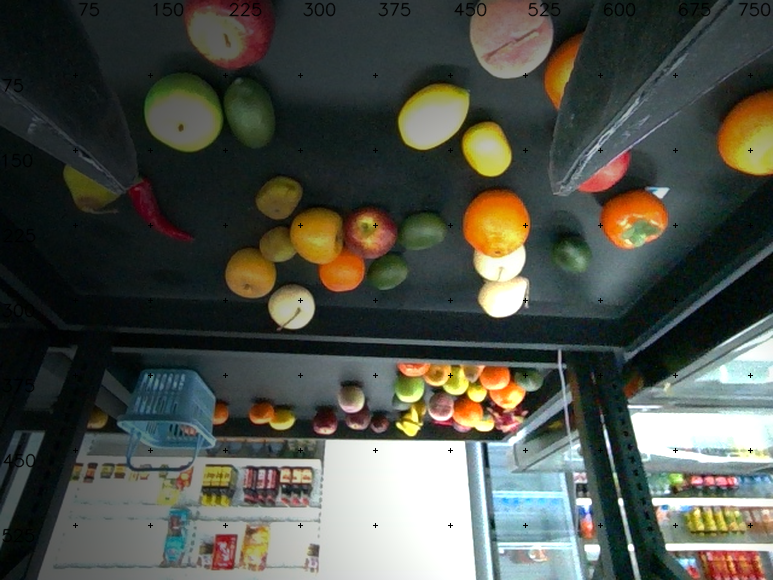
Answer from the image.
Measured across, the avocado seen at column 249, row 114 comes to 5.9 cm.
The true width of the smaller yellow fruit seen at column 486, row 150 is 5.8 cm.
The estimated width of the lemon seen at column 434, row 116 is 6.5 cm.
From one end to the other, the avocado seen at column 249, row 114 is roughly 8.6 cm.
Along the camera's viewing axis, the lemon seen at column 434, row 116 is 55.3 cm out.
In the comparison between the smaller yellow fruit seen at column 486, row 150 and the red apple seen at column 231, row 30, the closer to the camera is the red apple.
